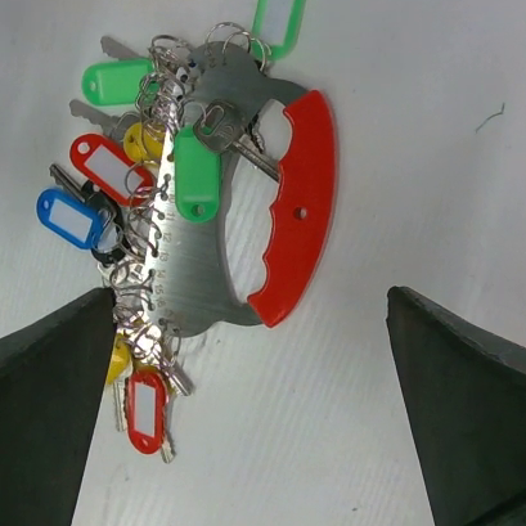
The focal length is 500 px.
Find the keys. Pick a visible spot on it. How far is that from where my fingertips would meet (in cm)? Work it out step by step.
Where the fingertips would meet: at (250, 296), depth ≈ 14.9 cm
Keys: at (103, 161), depth ≈ 26.6 cm
Ahead = object depth - fingertip depth = 26.6 - 14.9 = 11.7 cm
Right of the fingertips ≈ -8.0 cm
Down from the fingertips ≈ -5.8 cm
Straight-line distance = √(ahead² + right² + down²) = √(11.7² + (-8.0)² + (-5.8)²) = 15.3 cm
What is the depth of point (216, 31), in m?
0.254
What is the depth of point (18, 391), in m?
0.089
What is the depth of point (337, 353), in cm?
24.8
